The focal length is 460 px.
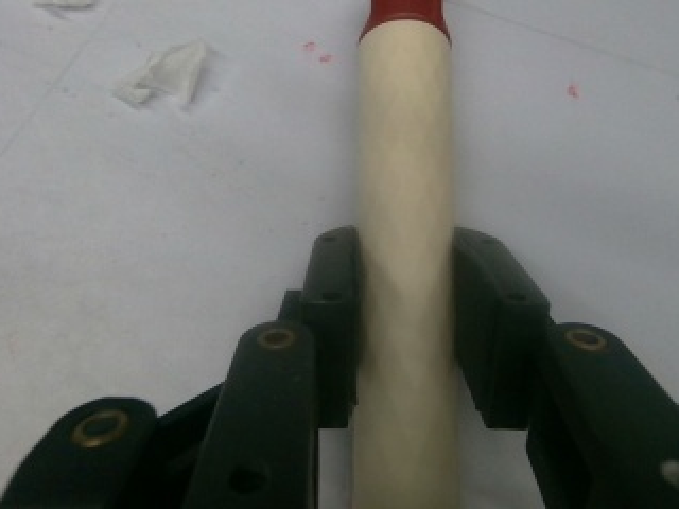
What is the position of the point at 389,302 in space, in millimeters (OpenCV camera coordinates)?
(9, 9, 85)

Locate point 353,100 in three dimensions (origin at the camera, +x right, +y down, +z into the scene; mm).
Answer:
(4, -43, 129)

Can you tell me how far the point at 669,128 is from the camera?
0.124 m

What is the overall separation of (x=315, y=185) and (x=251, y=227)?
0.065 feet

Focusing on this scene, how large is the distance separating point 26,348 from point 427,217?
0.097 m

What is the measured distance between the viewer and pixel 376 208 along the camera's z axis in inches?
3.57

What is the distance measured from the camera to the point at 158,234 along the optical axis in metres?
0.119

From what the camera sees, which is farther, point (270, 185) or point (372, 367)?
point (270, 185)

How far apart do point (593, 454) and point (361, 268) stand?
1.98 inches

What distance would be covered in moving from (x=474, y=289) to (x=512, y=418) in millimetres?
22

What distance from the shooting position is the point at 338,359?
2.93 inches

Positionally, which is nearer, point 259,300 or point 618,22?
point 259,300

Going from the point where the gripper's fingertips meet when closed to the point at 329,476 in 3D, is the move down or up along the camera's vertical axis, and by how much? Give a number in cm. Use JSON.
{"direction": "down", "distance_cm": 3.5}

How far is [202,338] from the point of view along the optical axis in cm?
11.1

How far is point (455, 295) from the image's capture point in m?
0.088

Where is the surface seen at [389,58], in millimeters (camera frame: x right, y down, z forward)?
(11, -41, 97)

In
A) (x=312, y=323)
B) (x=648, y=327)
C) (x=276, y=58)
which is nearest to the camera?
(x=312, y=323)

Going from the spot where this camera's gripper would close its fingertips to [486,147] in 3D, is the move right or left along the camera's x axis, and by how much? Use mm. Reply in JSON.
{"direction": "right", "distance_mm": 25}

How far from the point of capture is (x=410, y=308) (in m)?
0.084

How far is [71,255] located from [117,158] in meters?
0.028

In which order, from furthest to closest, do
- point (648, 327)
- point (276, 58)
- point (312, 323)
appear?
point (276, 58) > point (648, 327) > point (312, 323)

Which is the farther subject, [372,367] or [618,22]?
[618,22]

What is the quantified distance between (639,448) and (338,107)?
107 mm

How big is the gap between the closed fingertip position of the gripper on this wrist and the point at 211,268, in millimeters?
47

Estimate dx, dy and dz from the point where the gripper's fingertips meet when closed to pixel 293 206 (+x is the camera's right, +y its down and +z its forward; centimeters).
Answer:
(-2.7, -1.9, 0.8)

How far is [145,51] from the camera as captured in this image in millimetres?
136

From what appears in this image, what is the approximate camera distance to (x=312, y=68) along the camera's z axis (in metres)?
0.133
